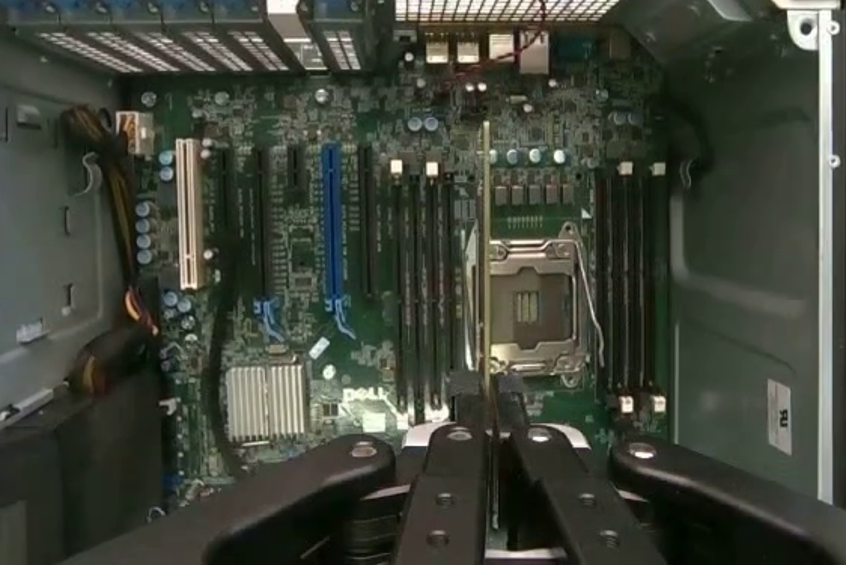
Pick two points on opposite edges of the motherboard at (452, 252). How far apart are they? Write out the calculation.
Real size ≈ 30.8 cm
Opposite edges: (159, 292), (665, 224)
Size in the image = √((665 − 159)² + (292 − 224)²) = 511 px
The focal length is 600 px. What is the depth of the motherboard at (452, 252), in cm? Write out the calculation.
Distance from the camera = focal length × real size / size in the image = 600 × 30.8 / 511 = 36.2 cm
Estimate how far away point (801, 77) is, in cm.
24.3
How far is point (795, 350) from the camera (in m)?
0.256
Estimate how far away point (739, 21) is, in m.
0.234
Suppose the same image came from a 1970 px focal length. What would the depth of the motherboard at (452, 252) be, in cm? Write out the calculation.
Distance from the camera = focal length × real size / size in the image = 1970 × 30.8 / 511 = 118.7 cm
